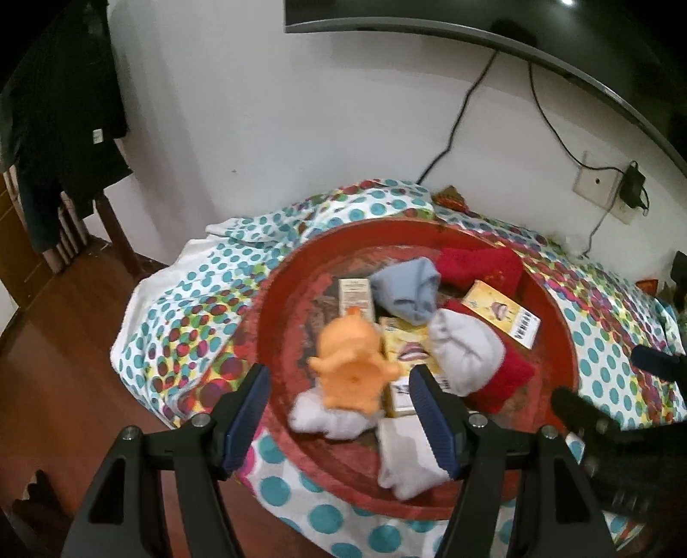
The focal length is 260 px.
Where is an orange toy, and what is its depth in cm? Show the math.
Position in the image: (354, 372)
Endpoints: (321, 385), (379, 349)
Span in the image = sqrt((379 - 321)**2 + (385 - 349)**2) = 68 px
Actual span ~ 4.2 cm
Depth = focal length * actual span / span in the image = 260 * 4.2 / 68 = 16.1 cm
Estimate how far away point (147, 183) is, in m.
0.73
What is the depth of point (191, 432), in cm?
6.6
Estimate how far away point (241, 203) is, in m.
0.65
